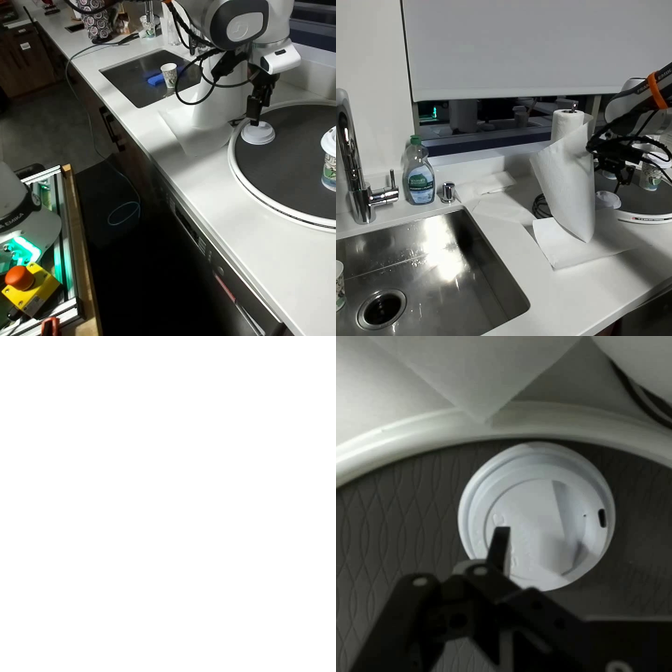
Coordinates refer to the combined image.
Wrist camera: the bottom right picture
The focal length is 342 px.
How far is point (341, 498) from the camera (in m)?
0.189
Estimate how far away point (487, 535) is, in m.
0.186
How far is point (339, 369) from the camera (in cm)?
18.5
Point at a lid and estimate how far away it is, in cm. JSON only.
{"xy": [530, 522], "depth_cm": 18.5}
